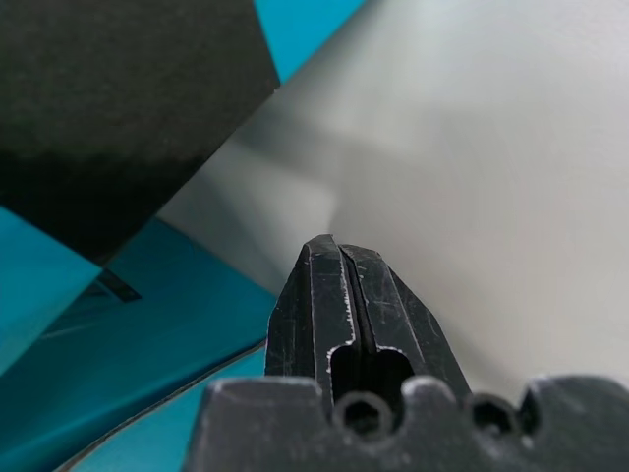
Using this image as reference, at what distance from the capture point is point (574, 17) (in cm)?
7.3

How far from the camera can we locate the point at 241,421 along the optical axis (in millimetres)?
44

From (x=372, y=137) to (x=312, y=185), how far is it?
0.074ft

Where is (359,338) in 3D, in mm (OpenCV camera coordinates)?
(8, 17, 62)

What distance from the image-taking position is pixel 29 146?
5.9cm

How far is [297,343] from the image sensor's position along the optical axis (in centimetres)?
6.4

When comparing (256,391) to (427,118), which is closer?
(256,391)

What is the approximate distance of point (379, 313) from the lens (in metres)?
0.067

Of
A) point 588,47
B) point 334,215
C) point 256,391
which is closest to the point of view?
point 256,391

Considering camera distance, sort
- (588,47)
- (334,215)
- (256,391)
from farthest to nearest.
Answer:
1. (334,215)
2. (588,47)
3. (256,391)

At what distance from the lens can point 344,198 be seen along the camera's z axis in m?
0.105

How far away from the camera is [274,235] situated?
0.404 ft

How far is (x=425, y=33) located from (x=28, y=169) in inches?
3.22

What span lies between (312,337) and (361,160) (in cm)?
5.4

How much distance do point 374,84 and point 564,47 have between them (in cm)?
3.9

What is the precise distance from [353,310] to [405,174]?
42mm

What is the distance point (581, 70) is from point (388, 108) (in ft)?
0.127

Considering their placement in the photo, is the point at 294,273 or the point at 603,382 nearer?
the point at 603,382

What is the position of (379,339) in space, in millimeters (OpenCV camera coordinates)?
(11, 17, 62)

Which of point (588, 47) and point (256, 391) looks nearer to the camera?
point (256, 391)

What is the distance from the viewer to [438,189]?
0.299 ft

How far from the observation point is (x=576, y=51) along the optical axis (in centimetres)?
7.4

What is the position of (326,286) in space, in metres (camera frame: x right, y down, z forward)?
(0.003, 0.009, 0.070)
